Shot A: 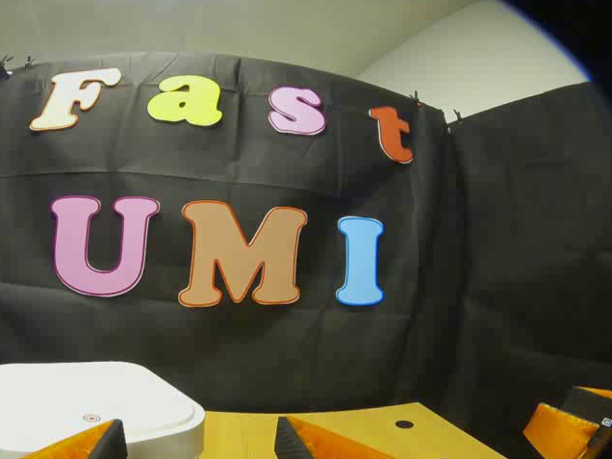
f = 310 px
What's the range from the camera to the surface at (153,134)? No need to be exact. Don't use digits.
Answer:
Twenty-nine inches
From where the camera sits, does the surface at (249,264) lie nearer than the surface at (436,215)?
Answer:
Yes
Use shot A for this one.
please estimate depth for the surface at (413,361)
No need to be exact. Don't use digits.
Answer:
Thirty-three inches
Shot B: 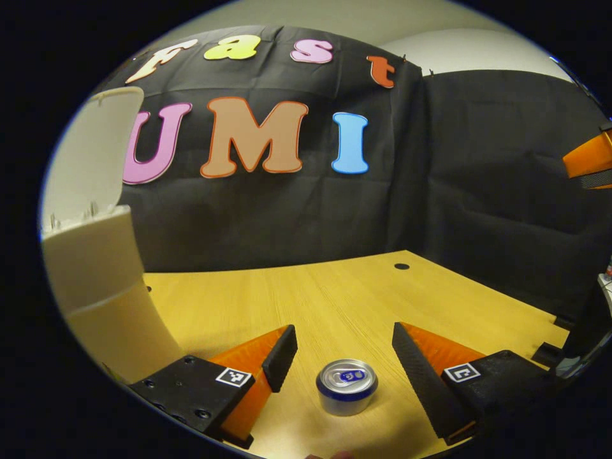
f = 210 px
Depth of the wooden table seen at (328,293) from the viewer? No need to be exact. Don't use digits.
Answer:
Nineteen inches
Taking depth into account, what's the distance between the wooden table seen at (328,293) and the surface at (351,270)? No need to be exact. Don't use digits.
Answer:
Six inches
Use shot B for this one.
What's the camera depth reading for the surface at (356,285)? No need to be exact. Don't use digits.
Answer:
Twenty inches
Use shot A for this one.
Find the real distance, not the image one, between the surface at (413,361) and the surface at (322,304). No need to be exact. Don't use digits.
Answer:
Fifteen inches
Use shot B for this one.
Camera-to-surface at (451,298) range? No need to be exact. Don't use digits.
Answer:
Fifteen inches
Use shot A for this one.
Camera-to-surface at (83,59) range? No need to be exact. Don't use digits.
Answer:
Twenty-nine inches
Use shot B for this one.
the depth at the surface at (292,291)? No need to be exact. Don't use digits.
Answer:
Nineteen inches
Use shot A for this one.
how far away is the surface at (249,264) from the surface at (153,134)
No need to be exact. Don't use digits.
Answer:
Nineteen inches
